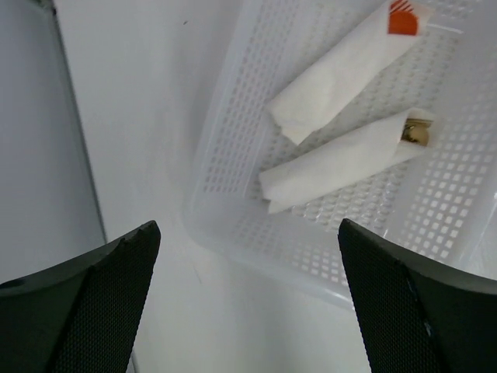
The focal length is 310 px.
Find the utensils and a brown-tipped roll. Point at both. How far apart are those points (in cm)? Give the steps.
Utensils: pixel (402, 22), depth ~ 32.0 cm
Brown-tipped roll: pixel (342, 159), depth ~ 33.6 cm
Gap in the image plane ~ 15.6 cm
Depth gap = 33.6 - 32.0 = 1.6 cm
Total distance = sqrt(gap in the image plane**2 + depth gap**2) = sqrt(15.6**2 + 1.6**2) = 15.7 cm
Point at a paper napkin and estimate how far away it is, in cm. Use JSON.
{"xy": [334, 70], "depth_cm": 35.2}
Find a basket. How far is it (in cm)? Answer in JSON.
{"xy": [225, 140], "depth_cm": 35.2}
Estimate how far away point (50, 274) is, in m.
0.086
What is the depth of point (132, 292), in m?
0.117
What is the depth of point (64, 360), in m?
0.078
